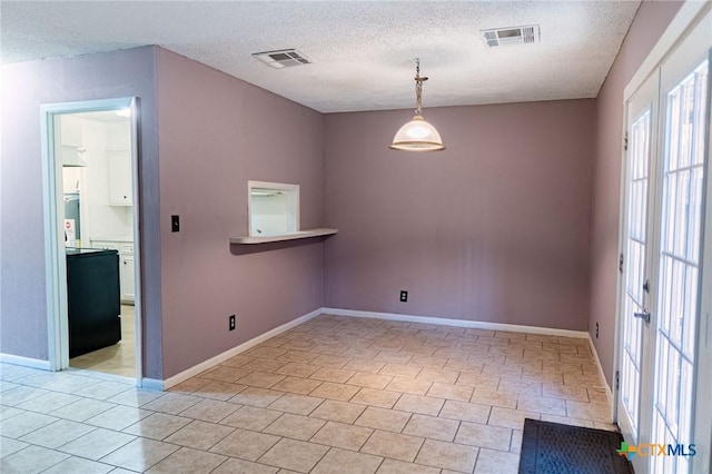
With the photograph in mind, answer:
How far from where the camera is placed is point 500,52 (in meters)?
3.47

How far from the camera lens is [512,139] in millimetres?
5105

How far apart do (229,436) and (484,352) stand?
255 centimetres

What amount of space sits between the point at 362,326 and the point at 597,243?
257 centimetres

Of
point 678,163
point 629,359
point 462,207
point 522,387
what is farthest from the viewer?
point 462,207

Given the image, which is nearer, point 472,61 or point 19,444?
point 19,444

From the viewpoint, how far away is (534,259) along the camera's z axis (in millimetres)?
5094

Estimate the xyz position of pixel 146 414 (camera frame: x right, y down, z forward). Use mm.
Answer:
(-1354, 1146, 3100)

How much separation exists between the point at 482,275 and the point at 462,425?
256cm

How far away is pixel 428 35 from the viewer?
10.2ft

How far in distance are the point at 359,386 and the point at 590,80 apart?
3239mm

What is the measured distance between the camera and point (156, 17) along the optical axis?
9.28 ft

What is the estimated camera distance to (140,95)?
342cm

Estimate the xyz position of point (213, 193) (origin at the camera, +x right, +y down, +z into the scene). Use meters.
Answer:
(-1.18, -0.36, 3.96)

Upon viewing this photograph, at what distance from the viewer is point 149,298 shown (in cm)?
349

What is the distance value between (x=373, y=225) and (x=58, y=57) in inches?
136

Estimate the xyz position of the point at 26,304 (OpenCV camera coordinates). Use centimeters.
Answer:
(-272, 56, 396)

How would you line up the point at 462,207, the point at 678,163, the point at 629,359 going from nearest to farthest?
the point at 678,163 → the point at 629,359 → the point at 462,207

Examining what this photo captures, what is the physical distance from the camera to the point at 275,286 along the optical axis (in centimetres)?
495

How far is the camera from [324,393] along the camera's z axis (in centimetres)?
347

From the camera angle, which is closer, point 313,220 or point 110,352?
point 110,352

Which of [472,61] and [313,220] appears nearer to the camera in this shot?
[472,61]

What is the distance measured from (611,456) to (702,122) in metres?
1.91
